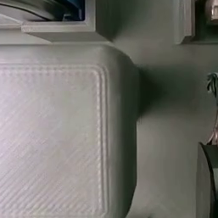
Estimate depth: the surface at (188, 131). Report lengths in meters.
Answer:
0.19 m
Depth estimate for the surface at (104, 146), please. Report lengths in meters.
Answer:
0.05 m
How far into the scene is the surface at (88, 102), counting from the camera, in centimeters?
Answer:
5 cm
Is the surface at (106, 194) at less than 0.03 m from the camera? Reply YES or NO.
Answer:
NO
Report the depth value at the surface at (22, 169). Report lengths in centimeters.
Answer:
5 cm
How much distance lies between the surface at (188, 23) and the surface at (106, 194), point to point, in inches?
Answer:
4 in
